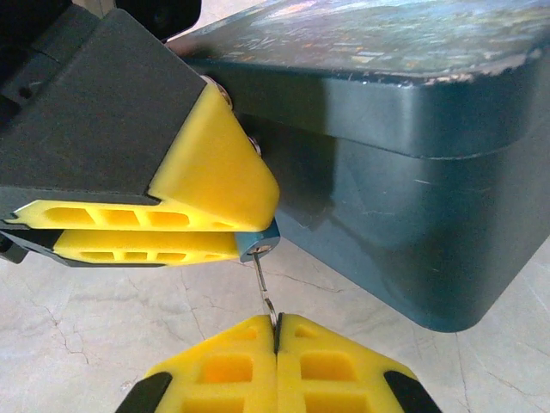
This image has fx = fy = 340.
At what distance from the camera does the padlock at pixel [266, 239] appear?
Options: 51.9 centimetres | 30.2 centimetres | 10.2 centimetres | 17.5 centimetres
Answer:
10.2 centimetres
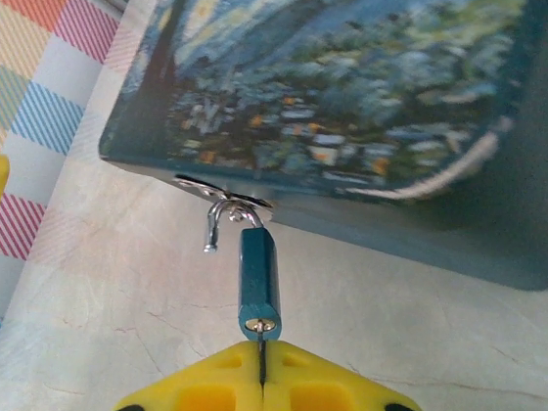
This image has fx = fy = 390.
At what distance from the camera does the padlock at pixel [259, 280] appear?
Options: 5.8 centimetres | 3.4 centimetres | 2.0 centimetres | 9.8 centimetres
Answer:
9.8 centimetres
